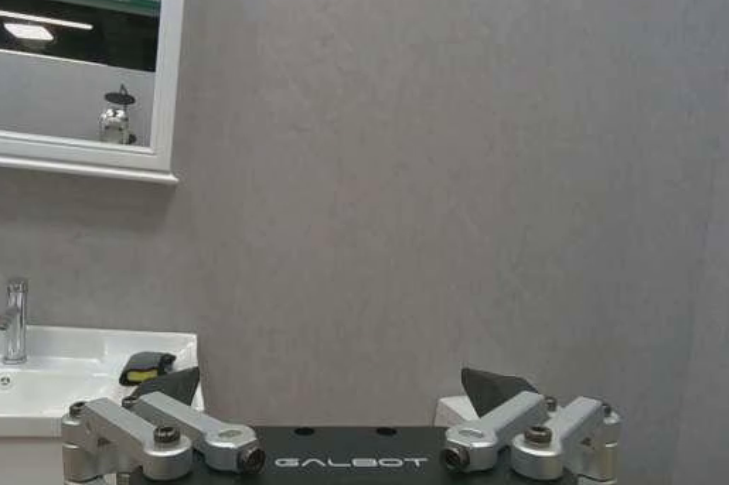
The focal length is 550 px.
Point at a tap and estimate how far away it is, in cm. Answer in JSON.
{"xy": [10, 321], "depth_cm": 118.6}
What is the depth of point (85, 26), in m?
1.171
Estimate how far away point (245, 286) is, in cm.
139.0
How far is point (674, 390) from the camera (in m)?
1.695
